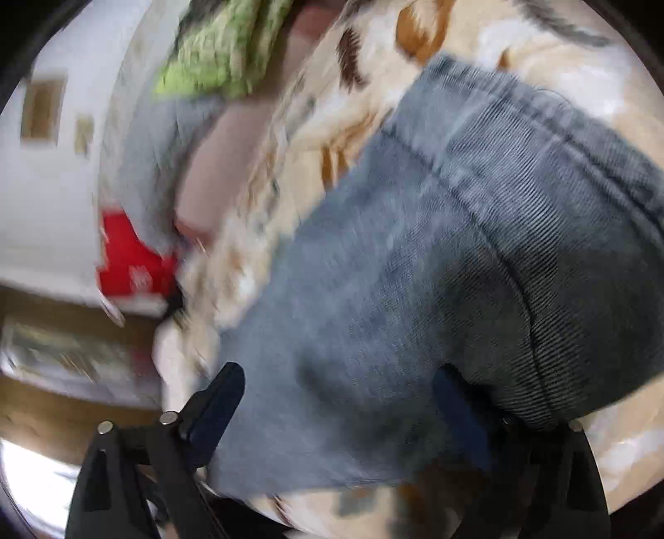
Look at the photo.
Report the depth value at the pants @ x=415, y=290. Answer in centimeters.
10.9
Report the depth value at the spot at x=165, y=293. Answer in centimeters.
85.6
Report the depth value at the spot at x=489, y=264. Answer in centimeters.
8.1
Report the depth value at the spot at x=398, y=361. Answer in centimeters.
11.3
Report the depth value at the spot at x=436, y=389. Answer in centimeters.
9.1
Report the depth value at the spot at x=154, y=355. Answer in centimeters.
116.1
